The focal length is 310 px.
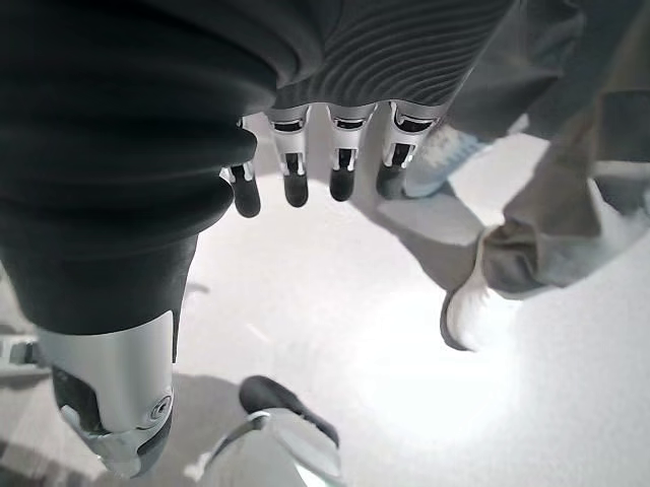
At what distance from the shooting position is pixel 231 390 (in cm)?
52.0

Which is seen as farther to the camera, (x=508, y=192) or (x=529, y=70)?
(x=508, y=192)

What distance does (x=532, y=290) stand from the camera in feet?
1.508

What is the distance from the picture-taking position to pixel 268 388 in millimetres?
508

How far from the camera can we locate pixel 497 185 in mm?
594

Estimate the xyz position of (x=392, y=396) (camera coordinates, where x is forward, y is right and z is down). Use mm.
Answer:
(510, 119, 242)

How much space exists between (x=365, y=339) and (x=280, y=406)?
0.171m

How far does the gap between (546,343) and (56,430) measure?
2.684 feet

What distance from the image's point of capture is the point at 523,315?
53.3 cm

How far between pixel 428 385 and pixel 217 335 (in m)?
0.362

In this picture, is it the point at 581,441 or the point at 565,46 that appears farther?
the point at 581,441

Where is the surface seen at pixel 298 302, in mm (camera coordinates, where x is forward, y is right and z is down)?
(553, -38, 99)

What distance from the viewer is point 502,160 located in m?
0.605

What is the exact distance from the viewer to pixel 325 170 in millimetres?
613

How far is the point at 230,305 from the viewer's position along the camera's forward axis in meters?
0.555

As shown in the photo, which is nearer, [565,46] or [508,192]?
[565,46]

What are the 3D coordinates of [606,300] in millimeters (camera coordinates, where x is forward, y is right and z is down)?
(538, 498, 92)

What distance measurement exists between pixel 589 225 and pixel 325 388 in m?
0.423

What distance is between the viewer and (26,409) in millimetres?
507

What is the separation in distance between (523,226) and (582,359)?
27.4 centimetres

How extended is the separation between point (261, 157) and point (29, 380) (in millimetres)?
543
